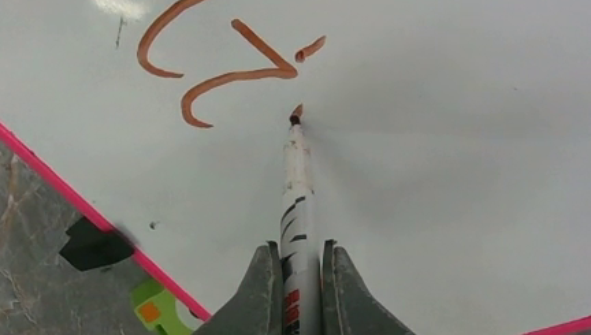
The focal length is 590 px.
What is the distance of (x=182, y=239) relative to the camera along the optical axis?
23.1cm

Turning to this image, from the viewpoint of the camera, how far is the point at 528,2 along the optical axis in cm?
15.2

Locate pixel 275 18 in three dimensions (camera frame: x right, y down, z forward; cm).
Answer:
(-0.5, -4.2, 16.8)

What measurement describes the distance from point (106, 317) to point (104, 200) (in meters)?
0.07

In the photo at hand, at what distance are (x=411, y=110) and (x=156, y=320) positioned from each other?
152 millimetres

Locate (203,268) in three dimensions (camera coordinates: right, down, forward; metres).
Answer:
(-0.037, 0.041, 0.240)

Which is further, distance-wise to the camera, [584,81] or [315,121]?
[315,121]

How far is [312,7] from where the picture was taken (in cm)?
16.3

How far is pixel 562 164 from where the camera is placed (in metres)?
0.18

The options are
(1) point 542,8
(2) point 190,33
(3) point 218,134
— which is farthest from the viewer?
(3) point 218,134

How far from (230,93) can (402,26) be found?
0.187ft

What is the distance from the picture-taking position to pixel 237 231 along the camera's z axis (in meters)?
0.22

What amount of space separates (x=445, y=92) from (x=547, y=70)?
0.093 ft

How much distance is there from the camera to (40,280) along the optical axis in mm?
256

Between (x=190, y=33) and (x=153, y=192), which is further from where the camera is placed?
(x=153, y=192)

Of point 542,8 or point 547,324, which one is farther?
point 547,324

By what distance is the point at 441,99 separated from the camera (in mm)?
173

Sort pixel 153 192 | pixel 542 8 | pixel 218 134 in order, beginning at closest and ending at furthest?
pixel 542 8, pixel 218 134, pixel 153 192

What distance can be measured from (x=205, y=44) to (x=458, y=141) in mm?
81

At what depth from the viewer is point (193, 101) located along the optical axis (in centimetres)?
19.0

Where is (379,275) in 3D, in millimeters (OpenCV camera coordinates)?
(32, 41, 222)

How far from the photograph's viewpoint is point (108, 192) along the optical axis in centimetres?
22.3

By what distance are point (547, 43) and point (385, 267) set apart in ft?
0.33
